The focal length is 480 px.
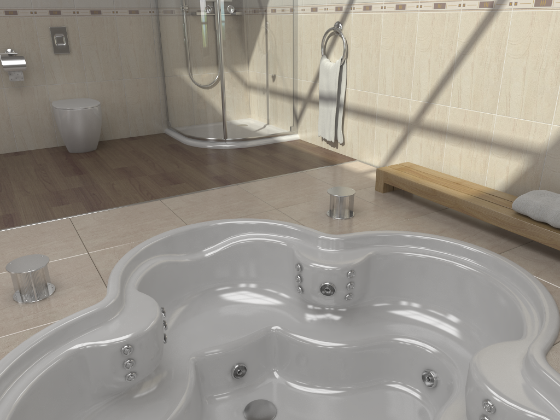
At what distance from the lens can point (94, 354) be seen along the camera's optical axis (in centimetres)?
168

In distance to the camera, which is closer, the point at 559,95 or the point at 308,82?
the point at 559,95

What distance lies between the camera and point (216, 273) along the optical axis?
2.50 meters

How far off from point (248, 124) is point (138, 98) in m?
1.08

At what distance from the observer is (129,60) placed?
4.13 metres

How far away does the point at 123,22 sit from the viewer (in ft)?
13.2

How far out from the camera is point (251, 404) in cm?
219

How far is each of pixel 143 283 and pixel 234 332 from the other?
493 mm

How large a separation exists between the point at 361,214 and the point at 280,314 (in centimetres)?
69

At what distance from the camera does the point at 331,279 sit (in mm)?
2187

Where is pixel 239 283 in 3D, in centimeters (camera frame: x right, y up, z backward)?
(-21, -38, -254)

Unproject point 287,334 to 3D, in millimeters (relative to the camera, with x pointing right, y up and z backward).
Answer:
(35, -589, -2294)

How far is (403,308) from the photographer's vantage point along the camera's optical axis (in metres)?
2.37

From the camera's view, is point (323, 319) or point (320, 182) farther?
point (320, 182)

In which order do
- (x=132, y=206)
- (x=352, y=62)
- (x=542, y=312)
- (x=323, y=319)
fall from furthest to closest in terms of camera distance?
(x=352, y=62) > (x=132, y=206) > (x=323, y=319) > (x=542, y=312)

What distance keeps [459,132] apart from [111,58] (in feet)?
9.42

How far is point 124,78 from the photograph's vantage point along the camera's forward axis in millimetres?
4152

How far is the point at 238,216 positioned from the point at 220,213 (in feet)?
0.37

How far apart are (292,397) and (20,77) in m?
3.07

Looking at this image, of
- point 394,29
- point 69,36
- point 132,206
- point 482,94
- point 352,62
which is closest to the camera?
point 482,94

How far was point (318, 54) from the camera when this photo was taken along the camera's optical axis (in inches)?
147

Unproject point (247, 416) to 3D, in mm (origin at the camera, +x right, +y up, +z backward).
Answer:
(-142, -905, -2120)

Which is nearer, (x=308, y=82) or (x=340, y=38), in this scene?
(x=340, y=38)
